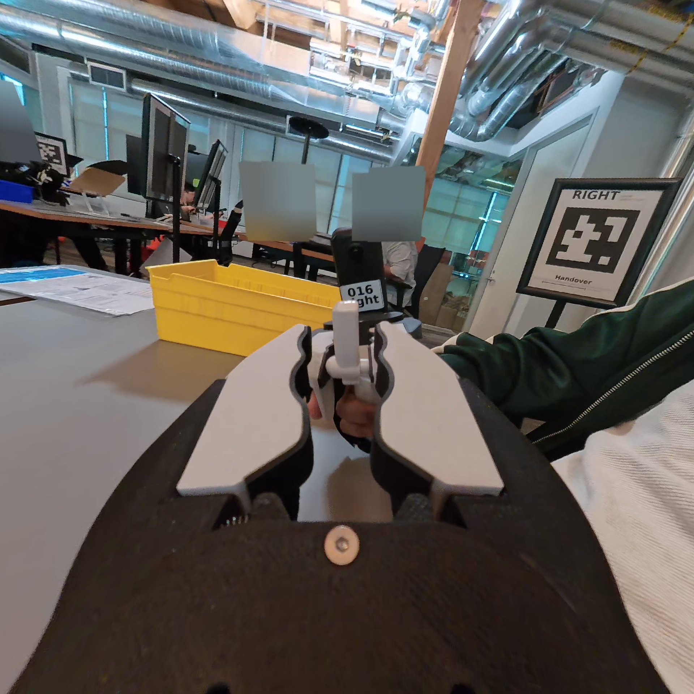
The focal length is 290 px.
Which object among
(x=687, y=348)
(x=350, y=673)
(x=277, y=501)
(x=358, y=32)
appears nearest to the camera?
(x=350, y=673)

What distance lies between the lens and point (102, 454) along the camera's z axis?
0.721 ft

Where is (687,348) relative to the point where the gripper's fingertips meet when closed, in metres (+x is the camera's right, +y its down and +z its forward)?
(0.313, 0.010, 0.122)

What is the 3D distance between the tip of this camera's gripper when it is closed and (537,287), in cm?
90.4

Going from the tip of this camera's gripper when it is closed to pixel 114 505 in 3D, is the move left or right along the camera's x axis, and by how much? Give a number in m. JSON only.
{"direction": "left", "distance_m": 0.046}

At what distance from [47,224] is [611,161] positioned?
4.160m

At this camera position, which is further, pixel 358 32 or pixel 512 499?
pixel 358 32

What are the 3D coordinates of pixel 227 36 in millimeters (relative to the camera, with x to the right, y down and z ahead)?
(-1486, -3853, 3611)

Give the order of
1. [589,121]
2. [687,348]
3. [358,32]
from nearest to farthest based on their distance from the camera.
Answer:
[687,348]
[589,121]
[358,32]

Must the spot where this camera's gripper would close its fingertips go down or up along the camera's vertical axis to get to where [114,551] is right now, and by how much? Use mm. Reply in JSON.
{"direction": "down", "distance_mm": 46}

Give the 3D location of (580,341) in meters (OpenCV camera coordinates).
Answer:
(0.284, -0.007, 0.354)

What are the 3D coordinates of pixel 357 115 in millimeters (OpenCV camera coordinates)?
(159, -3567, 4494)

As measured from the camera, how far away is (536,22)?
1876 millimetres

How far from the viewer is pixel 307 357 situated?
0.377 ft

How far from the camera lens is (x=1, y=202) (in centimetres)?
160.3

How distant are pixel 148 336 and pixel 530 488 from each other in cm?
49.2

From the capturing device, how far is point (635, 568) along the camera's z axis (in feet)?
0.577

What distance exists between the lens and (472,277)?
4418 millimetres

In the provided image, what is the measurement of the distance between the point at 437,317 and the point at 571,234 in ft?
12.678

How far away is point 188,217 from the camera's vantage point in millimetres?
3746

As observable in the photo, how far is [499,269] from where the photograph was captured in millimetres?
3596

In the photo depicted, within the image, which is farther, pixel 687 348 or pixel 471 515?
pixel 687 348

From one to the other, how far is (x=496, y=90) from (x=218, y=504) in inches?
154.42

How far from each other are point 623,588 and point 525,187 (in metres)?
4.265

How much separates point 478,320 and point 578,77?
2383mm

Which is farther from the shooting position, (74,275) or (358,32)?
(358,32)

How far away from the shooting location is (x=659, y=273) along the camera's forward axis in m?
2.165
